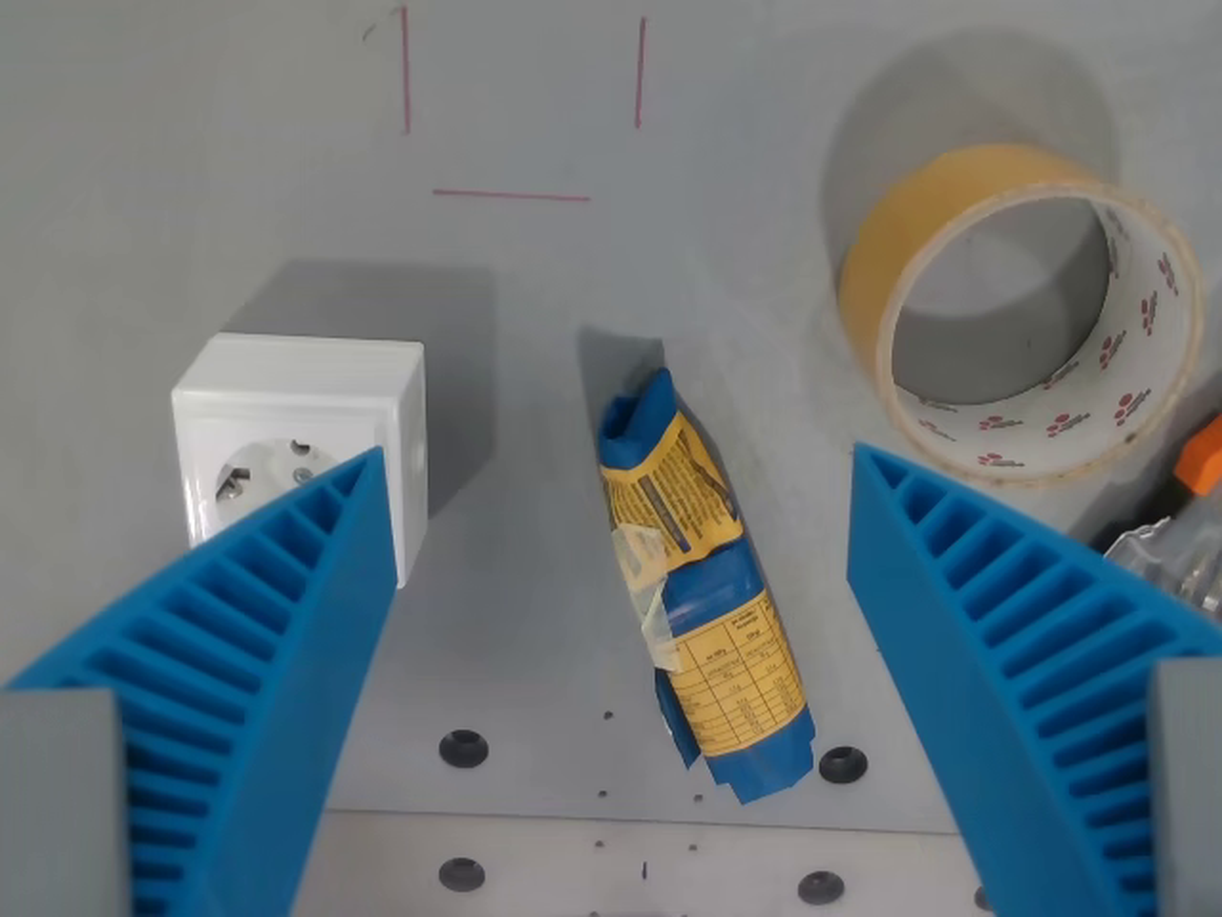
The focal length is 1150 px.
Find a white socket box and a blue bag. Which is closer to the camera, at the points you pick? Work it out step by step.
White socket box: at (306, 440), depth ≈ 31.9 cm
Blue bag: at (697, 602), depth ≈ 36.9 cm
Compare the depths: 31.9 < 36.9
Closer: white socket box
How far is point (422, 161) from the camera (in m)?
0.33
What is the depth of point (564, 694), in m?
0.41
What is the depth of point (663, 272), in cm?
34.5
